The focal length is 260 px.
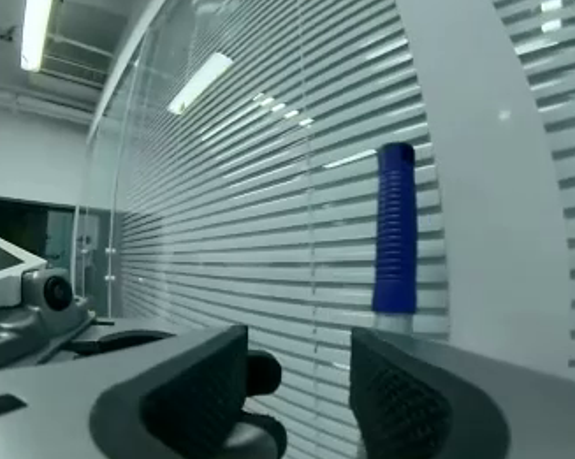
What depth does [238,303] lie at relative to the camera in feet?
1.392

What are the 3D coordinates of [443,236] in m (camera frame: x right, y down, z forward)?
(0.140, 0.009, 0.217)

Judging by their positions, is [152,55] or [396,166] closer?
[396,166]

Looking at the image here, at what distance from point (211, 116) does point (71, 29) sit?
11.245ft

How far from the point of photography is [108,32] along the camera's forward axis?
2228mm

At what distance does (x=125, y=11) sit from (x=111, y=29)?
33.4cm

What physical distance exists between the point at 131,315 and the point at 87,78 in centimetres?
330.2

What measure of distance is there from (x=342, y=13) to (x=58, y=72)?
373.9cm

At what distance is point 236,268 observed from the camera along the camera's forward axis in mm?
432

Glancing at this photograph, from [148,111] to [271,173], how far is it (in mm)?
794

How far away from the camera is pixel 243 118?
441mm

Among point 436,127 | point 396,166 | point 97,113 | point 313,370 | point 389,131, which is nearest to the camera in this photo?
point 396,166

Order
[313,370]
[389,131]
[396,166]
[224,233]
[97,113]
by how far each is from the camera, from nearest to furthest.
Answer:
[396,166]
[389,131]
[313,370]
[224,233]
[97,113]

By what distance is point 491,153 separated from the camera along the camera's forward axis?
0.598 feet

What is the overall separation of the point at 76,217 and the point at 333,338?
382.0cm

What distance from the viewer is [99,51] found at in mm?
2075

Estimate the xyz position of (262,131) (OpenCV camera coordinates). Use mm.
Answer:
(-40, -157, 402)

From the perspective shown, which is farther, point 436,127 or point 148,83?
point 148,83

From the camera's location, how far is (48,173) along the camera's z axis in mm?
2674

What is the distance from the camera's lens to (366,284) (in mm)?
273

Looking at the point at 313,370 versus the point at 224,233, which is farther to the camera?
the point at 224,233

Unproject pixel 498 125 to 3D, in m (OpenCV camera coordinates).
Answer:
(0.179, -0.083, 0.176)

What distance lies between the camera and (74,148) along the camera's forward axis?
2.883 meters
